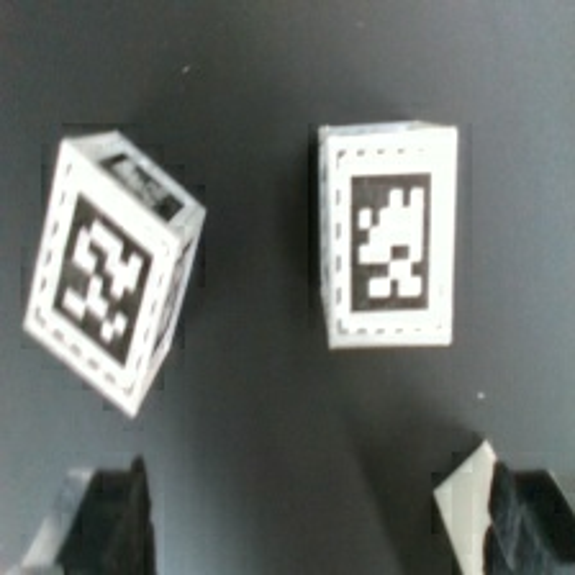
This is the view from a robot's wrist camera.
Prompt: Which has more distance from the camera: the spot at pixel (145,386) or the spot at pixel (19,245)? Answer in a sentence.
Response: The spot at pixel (19,245) is farther.

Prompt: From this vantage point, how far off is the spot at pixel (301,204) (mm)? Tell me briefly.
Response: Somewhere near 129 mm.

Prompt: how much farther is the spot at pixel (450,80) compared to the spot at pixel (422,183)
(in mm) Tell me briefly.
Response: 25 mm.

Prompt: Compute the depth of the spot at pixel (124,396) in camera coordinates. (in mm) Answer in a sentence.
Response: It's 106 mm away.

